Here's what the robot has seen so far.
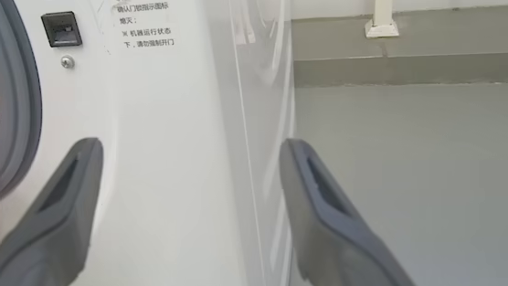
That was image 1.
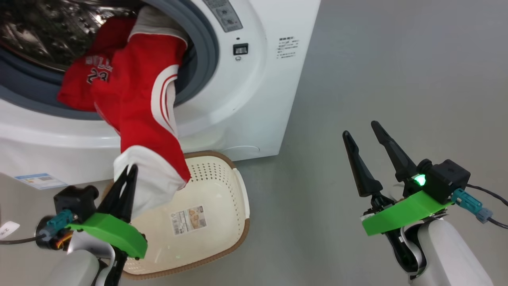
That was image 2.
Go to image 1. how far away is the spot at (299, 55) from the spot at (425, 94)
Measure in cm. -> It's about 27.0 cm.
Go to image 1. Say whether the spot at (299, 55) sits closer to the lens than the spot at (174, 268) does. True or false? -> false
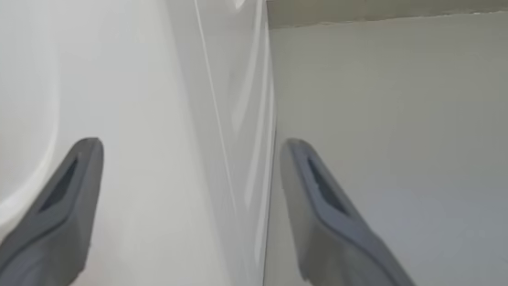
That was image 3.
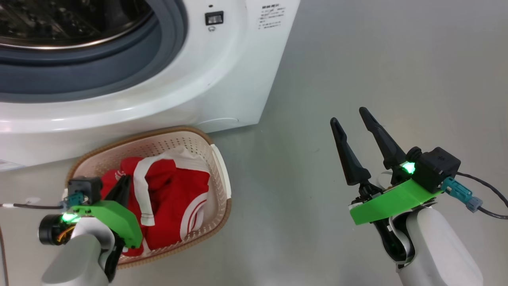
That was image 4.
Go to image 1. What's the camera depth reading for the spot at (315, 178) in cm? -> Looks like 9.1 cm.
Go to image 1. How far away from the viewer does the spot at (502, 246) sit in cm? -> Looks like 68.8 cm.
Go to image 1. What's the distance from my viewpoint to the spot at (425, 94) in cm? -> That's 99.9 cm.
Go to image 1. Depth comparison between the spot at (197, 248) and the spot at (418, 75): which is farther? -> The spot at (418, 75) lies farther out.
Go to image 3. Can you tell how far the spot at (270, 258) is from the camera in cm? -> Roughly 58.4 cm.
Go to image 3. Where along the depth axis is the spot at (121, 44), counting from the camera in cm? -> It's roughly 21.5 cm from the lens.
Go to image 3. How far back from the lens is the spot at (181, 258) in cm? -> Its depth is about 33.5 cm.
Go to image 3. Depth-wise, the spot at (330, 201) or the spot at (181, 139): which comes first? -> The spot at (330, 201) sits closer.
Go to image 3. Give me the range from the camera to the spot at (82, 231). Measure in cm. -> Approximately 8.4 cm.
